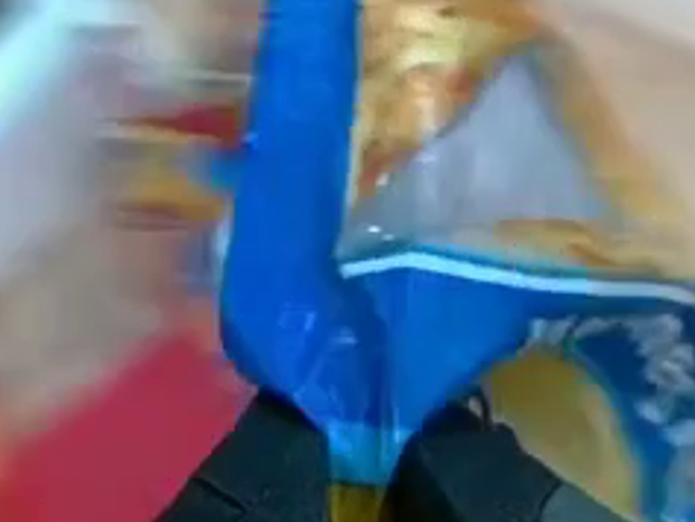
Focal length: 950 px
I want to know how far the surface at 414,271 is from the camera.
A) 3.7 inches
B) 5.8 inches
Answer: A)
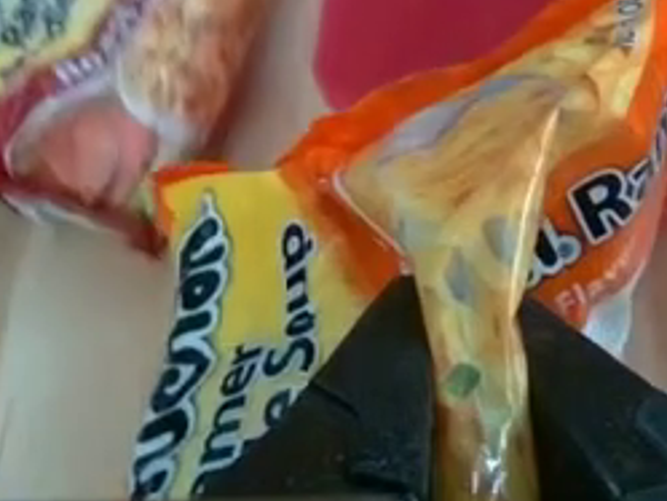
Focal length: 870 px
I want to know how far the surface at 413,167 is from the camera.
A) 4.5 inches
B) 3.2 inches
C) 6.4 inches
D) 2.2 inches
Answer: A)
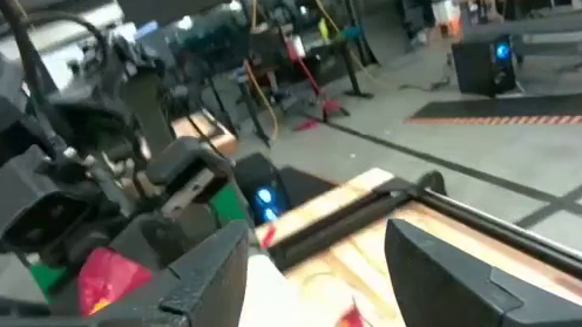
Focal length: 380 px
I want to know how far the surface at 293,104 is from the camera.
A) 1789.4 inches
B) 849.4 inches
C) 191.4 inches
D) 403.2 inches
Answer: C)
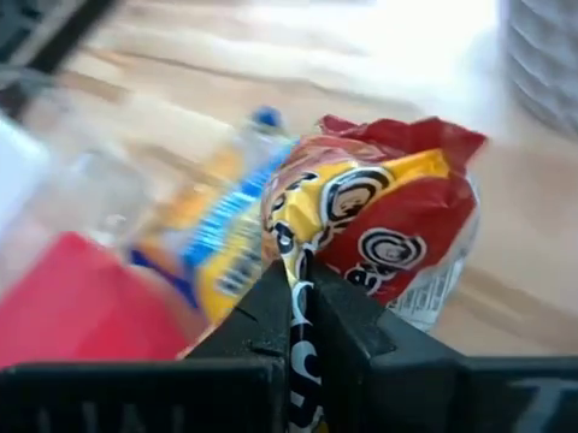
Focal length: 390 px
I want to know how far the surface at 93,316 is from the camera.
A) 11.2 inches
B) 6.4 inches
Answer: A)
